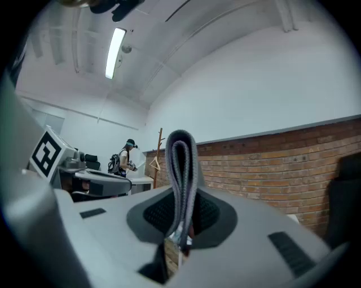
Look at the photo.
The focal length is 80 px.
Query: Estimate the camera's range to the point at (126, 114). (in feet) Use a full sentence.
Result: In camera coordinates, the point at (126, 114) has a depth of 7.8 feet.
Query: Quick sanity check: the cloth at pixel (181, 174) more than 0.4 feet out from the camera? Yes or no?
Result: no
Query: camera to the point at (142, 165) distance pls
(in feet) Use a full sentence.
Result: The estimated depth of the point at (142, 165) from the camera is 7.8 feet.
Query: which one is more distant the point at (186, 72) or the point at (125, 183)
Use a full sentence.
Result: Of the point at (186, 72) and the point at (125, 183), the one farther from the camera is the point at (186, 72).
